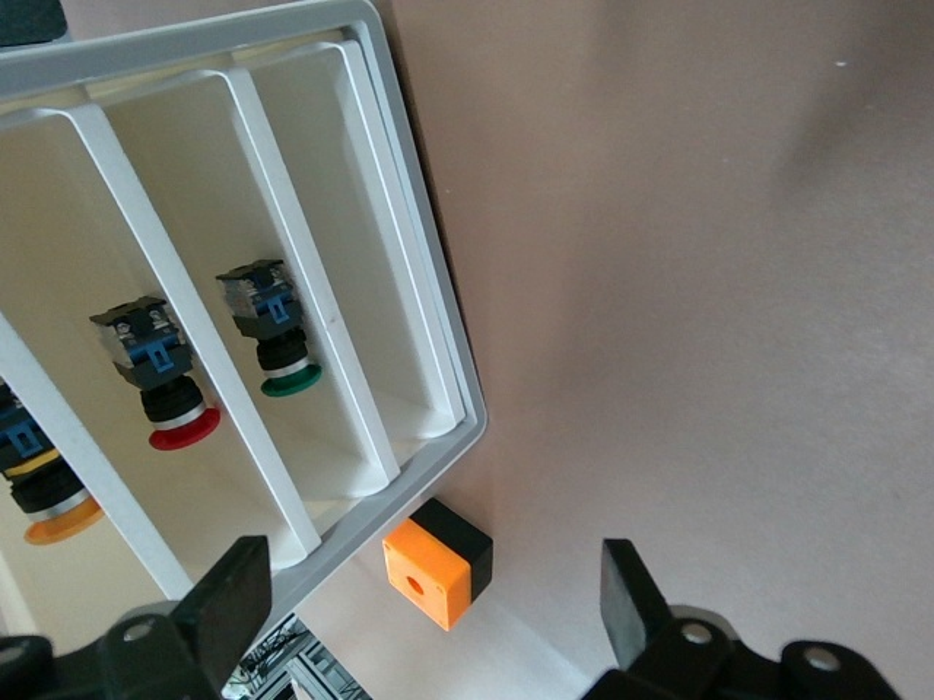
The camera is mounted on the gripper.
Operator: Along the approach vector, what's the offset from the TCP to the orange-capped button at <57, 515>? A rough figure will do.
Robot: The approach depth from the fingertips to the orange-capped button at <57, 515> is about 9 cm.
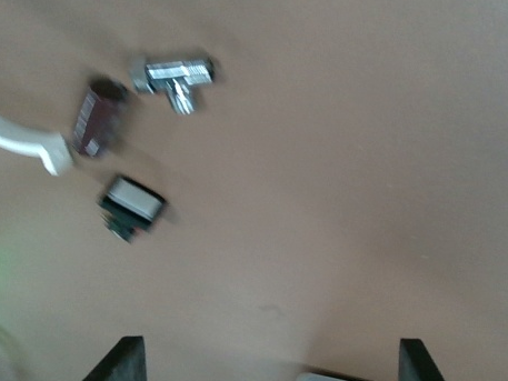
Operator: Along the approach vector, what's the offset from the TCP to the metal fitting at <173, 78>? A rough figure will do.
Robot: The approach depth from the fingertips to the metal fitting at <173, 78> is about 15 cm.
